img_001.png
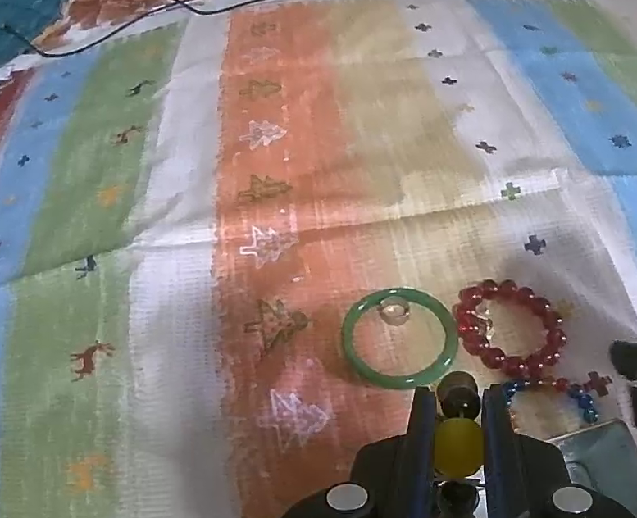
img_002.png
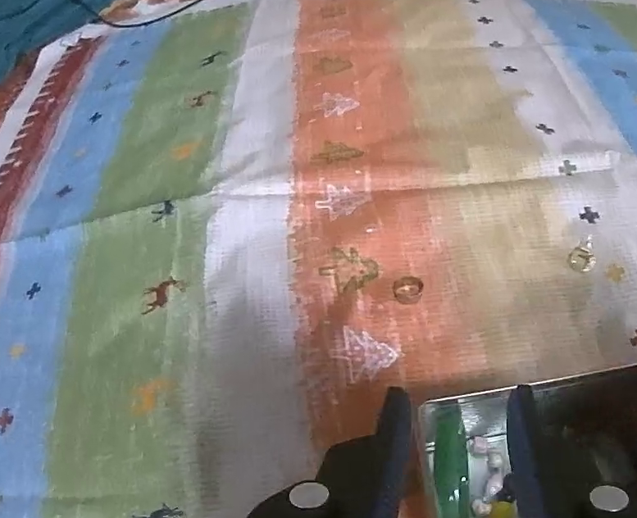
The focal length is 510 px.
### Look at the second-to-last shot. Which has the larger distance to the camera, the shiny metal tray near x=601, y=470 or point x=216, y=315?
Probably point x=216, y=315.

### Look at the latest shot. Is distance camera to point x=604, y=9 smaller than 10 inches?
no

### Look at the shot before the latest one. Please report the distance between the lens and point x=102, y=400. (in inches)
Looks like 11.9 inches.

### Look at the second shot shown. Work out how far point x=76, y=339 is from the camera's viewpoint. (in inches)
Looks like 13.5 inches.

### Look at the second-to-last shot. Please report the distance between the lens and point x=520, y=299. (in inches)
Maybe 12.5 inches.

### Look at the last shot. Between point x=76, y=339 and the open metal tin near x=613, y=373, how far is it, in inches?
About 13.9 inches.

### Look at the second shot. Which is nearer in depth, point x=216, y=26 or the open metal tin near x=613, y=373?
It looks like the open metal tin near x=613, y=373 is nearer.

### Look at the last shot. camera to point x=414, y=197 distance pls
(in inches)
Roughly 15.2 inches from the viewpoint.

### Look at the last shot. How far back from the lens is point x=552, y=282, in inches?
12.8 inches, roughly.

